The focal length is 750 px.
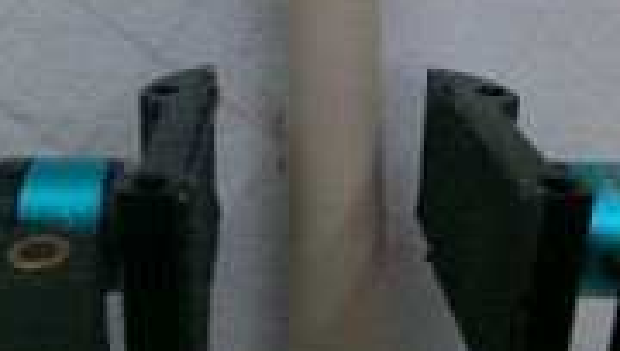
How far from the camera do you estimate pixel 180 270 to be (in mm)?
70

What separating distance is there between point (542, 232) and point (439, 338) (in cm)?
4.8

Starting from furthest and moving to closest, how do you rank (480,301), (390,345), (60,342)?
(390,345) → (480,301) → (60,342)

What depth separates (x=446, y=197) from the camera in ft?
0.301

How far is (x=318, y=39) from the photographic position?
0.096 m

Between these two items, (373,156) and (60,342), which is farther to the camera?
(373,156)

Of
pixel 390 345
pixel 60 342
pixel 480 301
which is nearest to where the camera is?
pixel 60 342

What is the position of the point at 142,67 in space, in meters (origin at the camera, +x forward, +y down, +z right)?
(0.117, -0.017, -0.027)

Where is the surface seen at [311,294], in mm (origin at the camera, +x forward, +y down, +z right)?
(94, 14, 0)

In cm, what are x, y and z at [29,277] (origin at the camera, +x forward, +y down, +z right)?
(6.3, 0.9, -2.4)

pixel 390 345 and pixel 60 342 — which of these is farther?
pixel 390 345

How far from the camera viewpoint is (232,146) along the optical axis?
11.6 centimetres

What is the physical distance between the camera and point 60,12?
116mm

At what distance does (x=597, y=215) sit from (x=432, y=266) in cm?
2.5

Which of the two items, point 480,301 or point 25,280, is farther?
point 480,301

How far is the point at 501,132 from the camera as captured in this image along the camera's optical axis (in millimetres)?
83

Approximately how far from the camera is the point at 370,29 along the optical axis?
99mm

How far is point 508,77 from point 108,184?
71mm

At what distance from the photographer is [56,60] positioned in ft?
0.378

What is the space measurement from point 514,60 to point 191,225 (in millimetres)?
71

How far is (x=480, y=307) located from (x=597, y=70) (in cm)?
5.8

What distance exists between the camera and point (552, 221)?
72 mm

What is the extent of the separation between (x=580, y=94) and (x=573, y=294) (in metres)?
0.057
